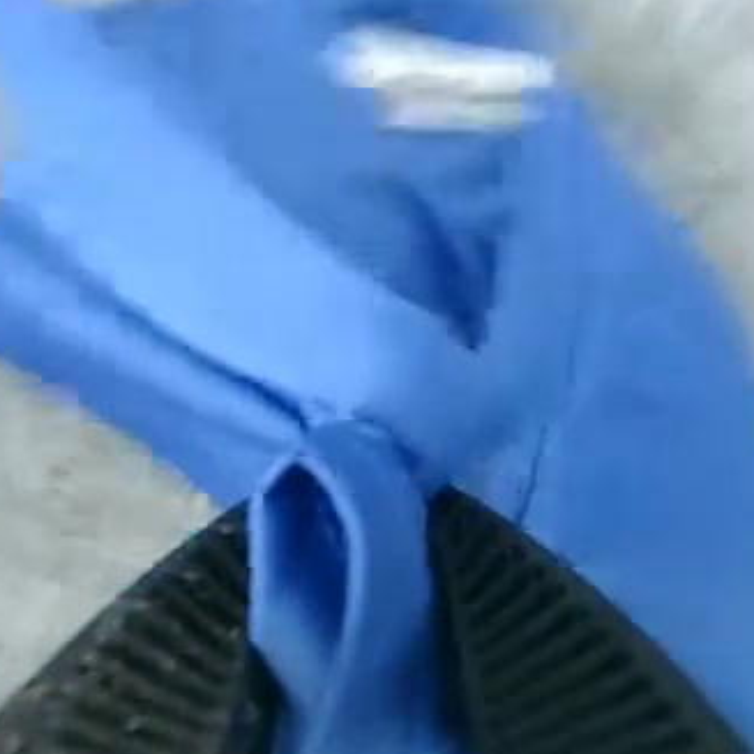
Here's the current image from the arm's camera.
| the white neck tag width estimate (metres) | 0.014 |
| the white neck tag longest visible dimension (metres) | 0.030 |
